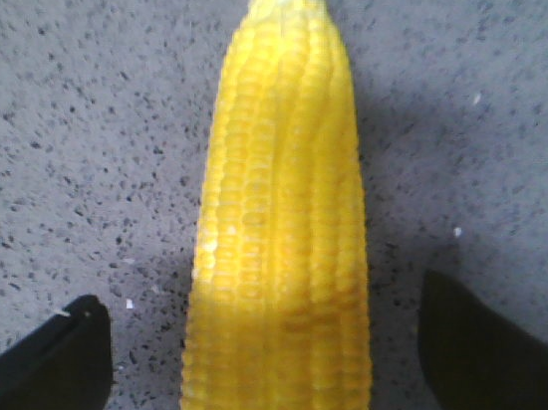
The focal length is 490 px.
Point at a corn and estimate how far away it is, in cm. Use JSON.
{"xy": [276, 364], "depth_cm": 11.7}
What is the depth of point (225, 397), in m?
0.118
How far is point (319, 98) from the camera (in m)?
0.133
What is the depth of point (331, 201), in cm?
12.8
